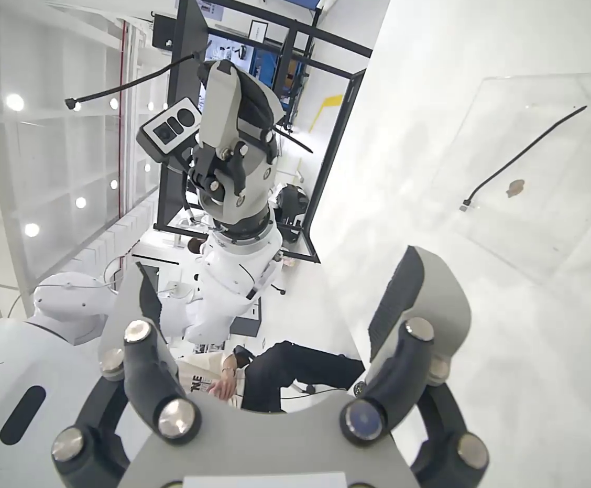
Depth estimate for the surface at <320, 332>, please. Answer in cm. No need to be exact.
175 centimetres.
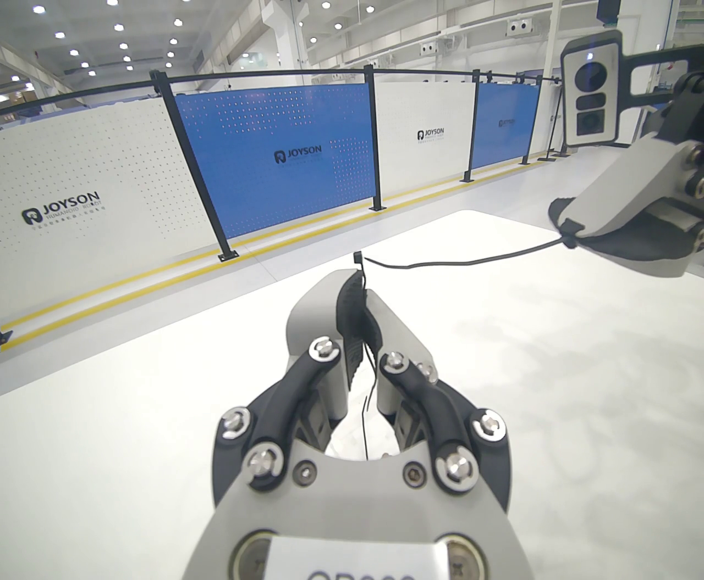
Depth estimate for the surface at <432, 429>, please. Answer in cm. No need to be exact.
7 centimetres.
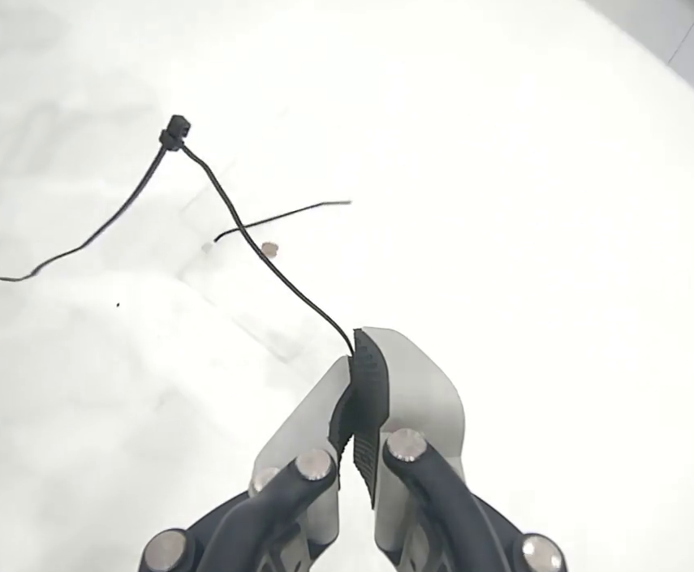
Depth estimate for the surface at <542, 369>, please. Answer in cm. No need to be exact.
25 centimetres.
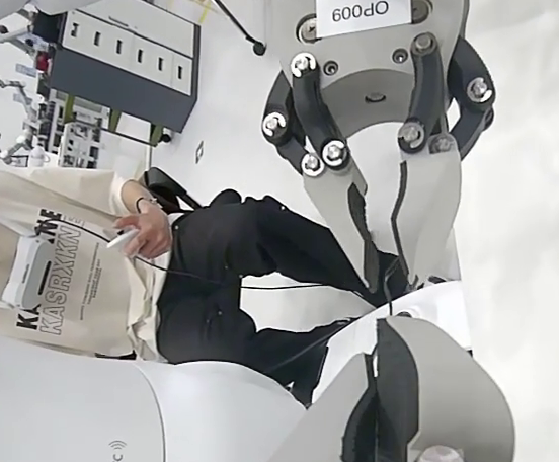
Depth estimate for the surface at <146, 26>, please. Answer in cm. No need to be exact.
333 centimetres.
